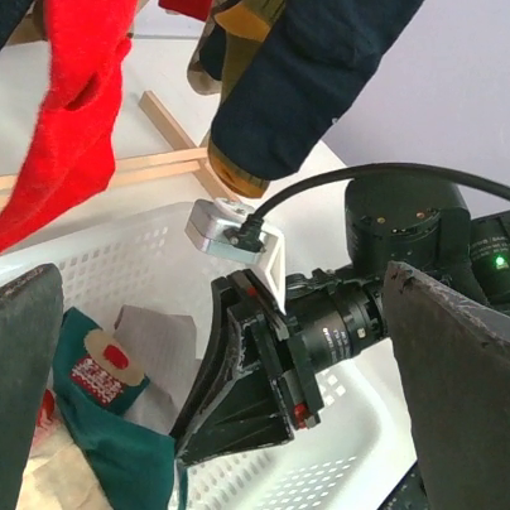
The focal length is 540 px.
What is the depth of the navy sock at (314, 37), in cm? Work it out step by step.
Physical size: about 6.7 cm
Endpoints: (280, 16), (373, 73)
Size in pixels = sqrt((373 - 280)^2 + (73 - 16)^2) = 109 px
Distance from the camera = focal length * physical size / size in pixels = 540 * 6.7 / 109 = 33.2 cm
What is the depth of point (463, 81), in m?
0.798
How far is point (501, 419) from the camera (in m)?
0.084
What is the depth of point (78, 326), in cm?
41.3
